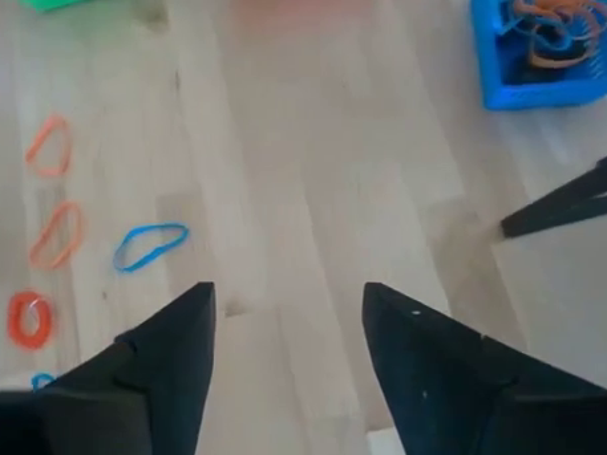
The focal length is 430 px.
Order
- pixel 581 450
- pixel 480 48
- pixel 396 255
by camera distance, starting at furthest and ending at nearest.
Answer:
pixel 480 48, pixel 396 255, pixel 581 450

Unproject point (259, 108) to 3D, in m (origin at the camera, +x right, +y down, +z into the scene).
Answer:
(-0.045, -0.120, 0.431)

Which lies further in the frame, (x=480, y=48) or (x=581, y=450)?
(x=480, y=48)

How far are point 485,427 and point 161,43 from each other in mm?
490

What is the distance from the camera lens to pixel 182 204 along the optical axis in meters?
0.408

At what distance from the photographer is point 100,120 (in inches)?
17.20

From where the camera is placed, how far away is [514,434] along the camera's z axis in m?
0.058

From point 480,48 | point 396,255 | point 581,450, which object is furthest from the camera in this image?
point 480,48

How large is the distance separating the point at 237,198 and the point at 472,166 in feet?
0.709

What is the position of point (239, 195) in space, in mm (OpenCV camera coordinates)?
(-62, -30, 408)

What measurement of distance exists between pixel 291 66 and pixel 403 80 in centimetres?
11.1

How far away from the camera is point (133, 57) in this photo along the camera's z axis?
0.454 m

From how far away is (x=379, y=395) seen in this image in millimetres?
360

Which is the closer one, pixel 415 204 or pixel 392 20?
pixel 415 204

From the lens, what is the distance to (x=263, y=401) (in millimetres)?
361

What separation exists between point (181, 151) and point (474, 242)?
0.285 metres

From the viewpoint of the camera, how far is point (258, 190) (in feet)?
1.342

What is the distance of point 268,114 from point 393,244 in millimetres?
175

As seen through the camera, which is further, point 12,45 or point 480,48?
point 12,45

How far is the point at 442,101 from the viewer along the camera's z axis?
42.3 cm

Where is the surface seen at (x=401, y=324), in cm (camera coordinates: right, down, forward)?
(1.9, 1.9, 8.7)

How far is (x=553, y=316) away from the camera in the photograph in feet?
1.216

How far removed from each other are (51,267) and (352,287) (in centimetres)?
29.1
